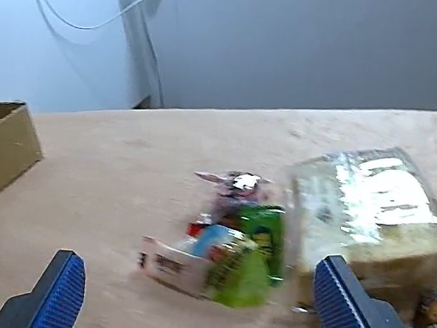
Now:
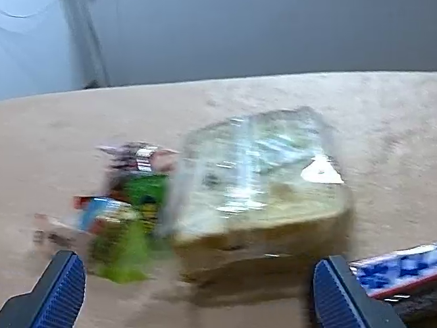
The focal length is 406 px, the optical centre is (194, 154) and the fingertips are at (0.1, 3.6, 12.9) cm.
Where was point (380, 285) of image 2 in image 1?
out of view
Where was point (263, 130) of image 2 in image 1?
[365, 169]
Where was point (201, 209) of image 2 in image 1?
[321, 242]
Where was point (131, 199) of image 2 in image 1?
[245, 228]
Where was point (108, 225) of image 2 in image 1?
[226, 253]
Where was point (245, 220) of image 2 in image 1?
[365, 254]
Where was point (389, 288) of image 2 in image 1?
out of view
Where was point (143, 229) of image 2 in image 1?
[261, 258]
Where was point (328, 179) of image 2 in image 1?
[430, 219]
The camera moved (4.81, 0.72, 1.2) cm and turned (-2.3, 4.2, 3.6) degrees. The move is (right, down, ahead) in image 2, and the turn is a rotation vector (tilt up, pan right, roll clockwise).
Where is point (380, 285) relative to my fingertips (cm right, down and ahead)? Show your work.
In image 1: out of view, so can't triangulate
Estimated depth ≈ 13.7 cm
Right of the camera ≈ 7.1 cm
Down from the camera ≈ 5.0 cm
Offset = (right, down, depth) - fingertips = (7.1, 5.0, 13.7) - (0.1, 3.6, 12.9) = (7.0, 1.4, 0.8) cm
Between the fingers? no
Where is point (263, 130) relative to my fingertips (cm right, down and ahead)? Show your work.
In image 1: (365, 169)
Lens distortion: too large to triangulate
Estimated depth ≈ 22.7 cm
Right of the camera = (x - centre x) · depth / focal length = (263 - 194) · 22.7 / 406 = 3.9 cm
Down from the camera = (y - centre y) · depth / focal length = (130 - 154) · 22.7 / 406 = -1.3 cm
Offset = (right, down, depth) - fingertips = (3.9, -1.3, 22.7) - (0.1, 3.6, 12.9) = (3.8, -4.9, 9.8) cm
Between the fingers? no
